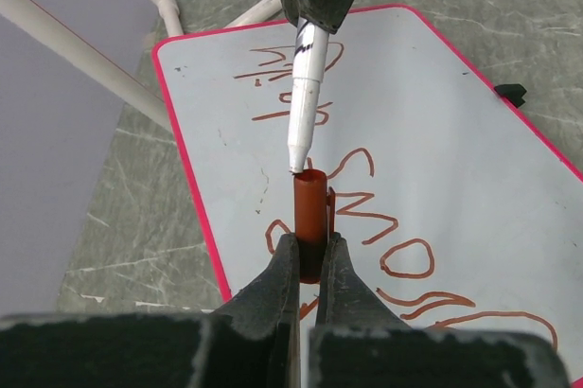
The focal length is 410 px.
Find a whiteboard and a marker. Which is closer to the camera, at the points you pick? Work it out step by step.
Whiteboard: at (492, 245), depth ≈ 28.7 cm
Marker: at (311, 35), depth ≈ 12.2 cm
Compare the depths: 12.2 < 28.7
Closer to the camera: marker
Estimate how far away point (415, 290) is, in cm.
26.1
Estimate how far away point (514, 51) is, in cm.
43.9
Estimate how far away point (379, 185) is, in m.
0.31
